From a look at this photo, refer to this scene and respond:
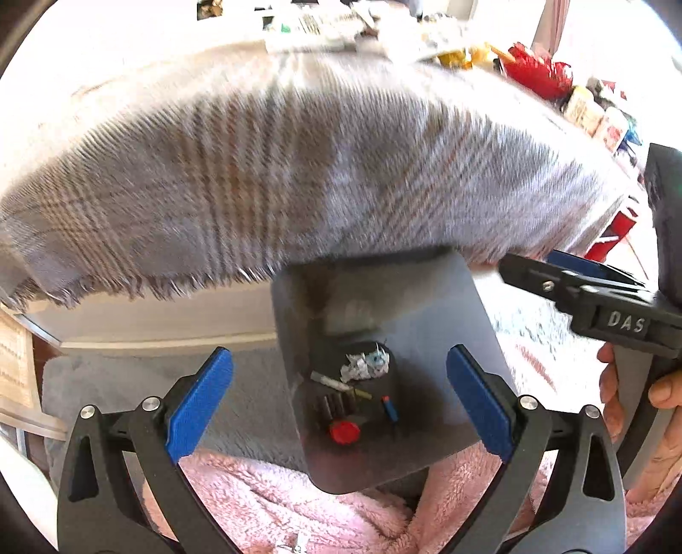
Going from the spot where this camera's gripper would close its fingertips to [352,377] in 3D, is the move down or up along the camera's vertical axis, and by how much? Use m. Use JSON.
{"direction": "down", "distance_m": 0.042}

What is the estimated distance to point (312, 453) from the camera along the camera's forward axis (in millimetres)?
150

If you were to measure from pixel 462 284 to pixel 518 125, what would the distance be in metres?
0.16

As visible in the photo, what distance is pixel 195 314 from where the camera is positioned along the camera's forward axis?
11.64 inches

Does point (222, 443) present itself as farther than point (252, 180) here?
Yes

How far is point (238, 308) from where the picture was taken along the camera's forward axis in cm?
29.9

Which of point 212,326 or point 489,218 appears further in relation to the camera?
point 212,326

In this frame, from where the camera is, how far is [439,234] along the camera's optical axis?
0.22 meters

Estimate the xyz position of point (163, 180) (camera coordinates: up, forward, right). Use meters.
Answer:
(0.049, 0.108, -0.093)

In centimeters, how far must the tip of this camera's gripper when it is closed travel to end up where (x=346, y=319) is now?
8.0

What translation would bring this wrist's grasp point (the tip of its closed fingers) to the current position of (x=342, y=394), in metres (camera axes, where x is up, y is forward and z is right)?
(-0.053, 0.048, 0.001)

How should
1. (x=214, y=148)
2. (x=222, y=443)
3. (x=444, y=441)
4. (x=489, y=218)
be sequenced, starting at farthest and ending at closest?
(x=222, y=443) > (x=489, y=218) > (x=444, y=441) > (x=214, y=148)

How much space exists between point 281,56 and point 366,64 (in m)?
0.07

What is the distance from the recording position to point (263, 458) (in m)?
0.31

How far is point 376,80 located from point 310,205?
8.6cm

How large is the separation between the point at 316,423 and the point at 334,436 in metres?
0.02

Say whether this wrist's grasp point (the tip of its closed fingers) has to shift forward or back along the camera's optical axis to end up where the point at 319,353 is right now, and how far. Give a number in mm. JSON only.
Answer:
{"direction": "forward", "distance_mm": 62}

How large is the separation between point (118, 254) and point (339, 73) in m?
0.19

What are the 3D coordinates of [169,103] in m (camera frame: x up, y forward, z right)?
(0.086, 0.089, -0.086)

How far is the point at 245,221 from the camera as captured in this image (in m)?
0.15

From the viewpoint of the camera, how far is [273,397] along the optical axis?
0.36m

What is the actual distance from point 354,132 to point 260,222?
0.08 metres

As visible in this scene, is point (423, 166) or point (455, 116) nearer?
point (455, 116)

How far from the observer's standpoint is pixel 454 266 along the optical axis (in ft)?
0.82

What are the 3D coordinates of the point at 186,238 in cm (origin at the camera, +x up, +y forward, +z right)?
(2.4, 14.9, -10.1)

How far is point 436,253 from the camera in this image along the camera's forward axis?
25.5cm

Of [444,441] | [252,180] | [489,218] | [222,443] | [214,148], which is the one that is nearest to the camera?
[214,148]
